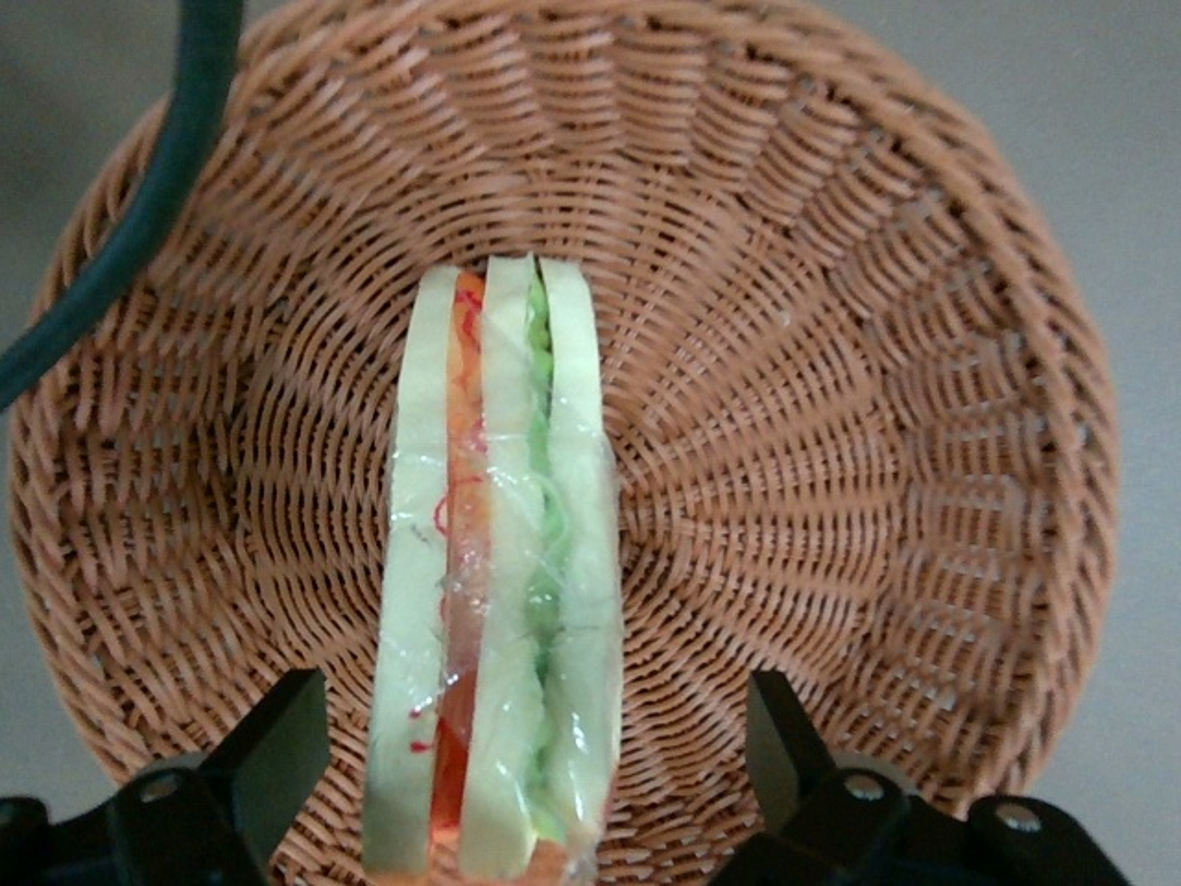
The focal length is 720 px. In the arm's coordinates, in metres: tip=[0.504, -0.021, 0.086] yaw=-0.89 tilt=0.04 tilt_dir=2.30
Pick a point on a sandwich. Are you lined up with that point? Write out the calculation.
Sandwich: at (495, 600)
Where the gripper would land: (542, 681)
Gap right in the image ≈ -0.007 m
Gap up in the image ≈ 0.026 m
Image right, in the arm's axes = (cos(yaw), sin(yaw)) = (cos(-0.89), sin(-0.89)) = (0.629, -0.777)
Image up, in the arm's axes = (-sin(yaw), cos(yaw)) = (0.777, 0.629)
Move = gap right × image right + gap up × image up = -0.007 × (0.629, -0.777) + 0.026 × (0.777, 0.629) = (0.016, 0.022) m
Target = tip + move = (0.504, -0.021) + (0.016, 0.022) = (0.520, 0.001) m
Distance to move = √(0.016² + 0.022²) = 0.027 m
Lined up (within 0.02 m)? 0.027 ≥ 0.02, so no
